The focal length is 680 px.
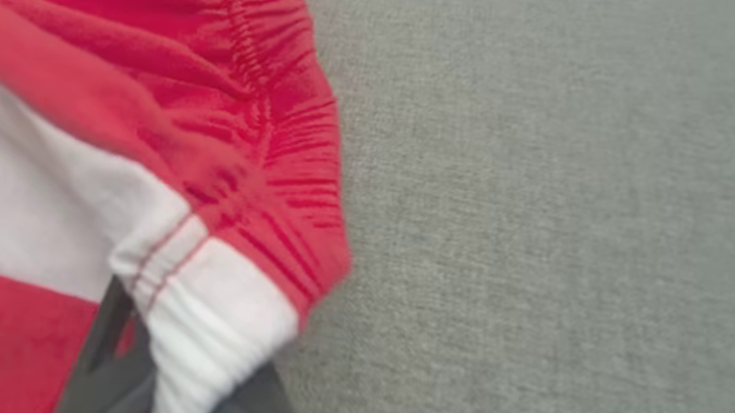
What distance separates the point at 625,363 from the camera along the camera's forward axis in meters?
0.140

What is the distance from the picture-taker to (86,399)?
0.226 ft

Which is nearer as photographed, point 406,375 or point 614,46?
point 406,375

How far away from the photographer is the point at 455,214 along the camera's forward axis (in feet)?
0.515

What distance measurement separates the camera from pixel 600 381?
0.448 feet

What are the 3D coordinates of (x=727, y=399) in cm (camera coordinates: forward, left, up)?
(13.9, -6.0, -3.4)

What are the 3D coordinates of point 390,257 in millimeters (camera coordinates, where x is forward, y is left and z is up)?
(146, -4, -10)

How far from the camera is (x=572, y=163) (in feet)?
0.573

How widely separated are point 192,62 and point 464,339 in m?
0.080

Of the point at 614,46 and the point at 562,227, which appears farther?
the point at 614,46

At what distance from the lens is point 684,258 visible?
0.160m

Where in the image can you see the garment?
(205, 329)

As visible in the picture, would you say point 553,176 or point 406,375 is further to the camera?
point 553,176

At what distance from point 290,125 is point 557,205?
6.0 cm

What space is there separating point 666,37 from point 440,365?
13.3 cm

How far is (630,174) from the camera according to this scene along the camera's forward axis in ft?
0.574

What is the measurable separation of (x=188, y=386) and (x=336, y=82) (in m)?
0.122

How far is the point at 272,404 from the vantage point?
0.072 metres
